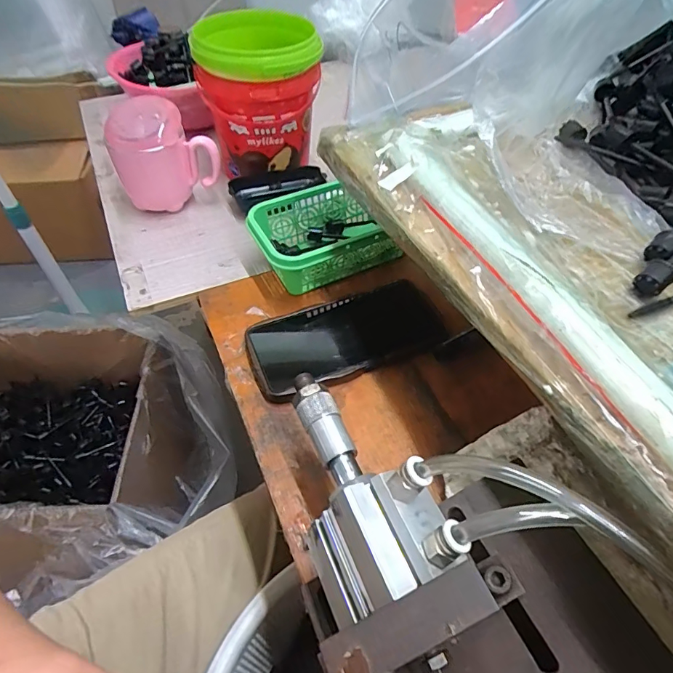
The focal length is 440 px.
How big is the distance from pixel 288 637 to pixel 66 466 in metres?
0.49

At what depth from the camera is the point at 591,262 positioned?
255mm

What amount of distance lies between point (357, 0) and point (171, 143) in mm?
542

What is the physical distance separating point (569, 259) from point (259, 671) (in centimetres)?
48.0

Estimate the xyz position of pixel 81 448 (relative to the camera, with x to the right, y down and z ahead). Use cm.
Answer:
(-43.6, 19.1, 75.4)

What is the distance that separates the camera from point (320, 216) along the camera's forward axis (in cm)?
45.9

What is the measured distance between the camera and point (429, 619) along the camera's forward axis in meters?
0.17

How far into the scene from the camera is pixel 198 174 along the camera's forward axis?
49.0 centimetres

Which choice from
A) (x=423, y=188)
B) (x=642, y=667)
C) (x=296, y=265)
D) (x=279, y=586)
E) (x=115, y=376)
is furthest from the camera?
(x=115, y=376)

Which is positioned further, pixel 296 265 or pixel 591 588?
pixel 296 265

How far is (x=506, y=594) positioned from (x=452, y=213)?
0.20 metres

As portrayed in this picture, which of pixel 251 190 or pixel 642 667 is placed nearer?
pixel 642 667

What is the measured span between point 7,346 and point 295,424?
66.4cm

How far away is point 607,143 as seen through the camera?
1.040ft

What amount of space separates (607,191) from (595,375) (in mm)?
156

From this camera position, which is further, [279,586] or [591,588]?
[279,586]

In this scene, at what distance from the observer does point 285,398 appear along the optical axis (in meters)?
0.35

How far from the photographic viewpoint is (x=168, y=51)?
58.3cm

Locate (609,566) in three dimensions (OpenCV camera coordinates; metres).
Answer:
(0.144, 0.121, 0.238)

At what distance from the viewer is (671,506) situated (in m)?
0.16

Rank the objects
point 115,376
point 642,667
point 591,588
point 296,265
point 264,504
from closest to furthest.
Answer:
point 642,667, point 591,588, point 296,265, point 264,504, point 115,376

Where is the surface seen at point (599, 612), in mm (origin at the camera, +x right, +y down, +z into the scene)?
(129, 135, 221)

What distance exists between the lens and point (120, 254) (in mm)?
473
